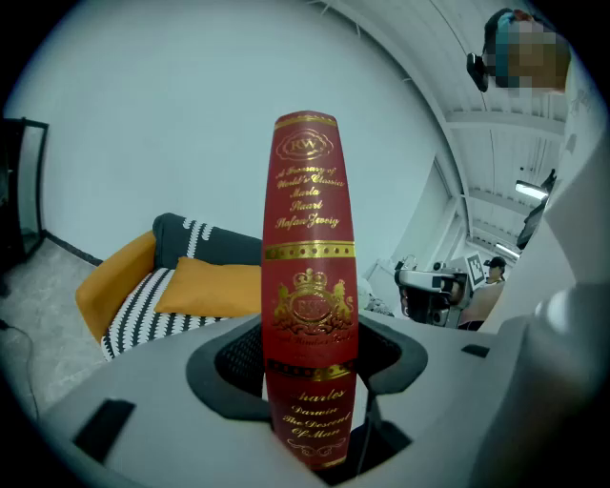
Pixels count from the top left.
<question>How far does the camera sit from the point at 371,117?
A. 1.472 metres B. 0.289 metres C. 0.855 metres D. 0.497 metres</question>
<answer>C. 0.855 metres</answer>
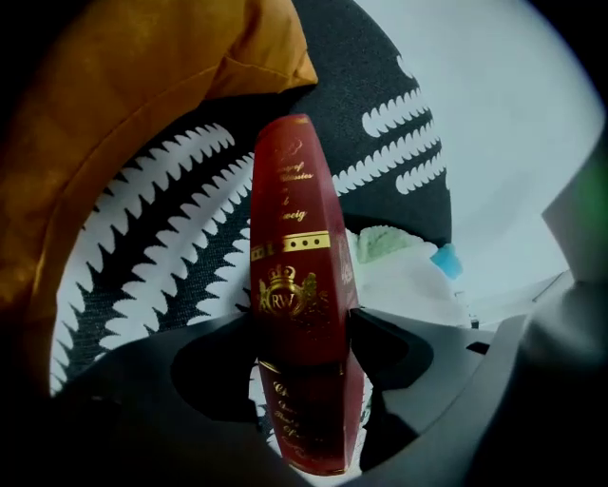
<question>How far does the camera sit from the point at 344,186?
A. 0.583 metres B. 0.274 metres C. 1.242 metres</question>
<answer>B. 0.274 metres</answer>
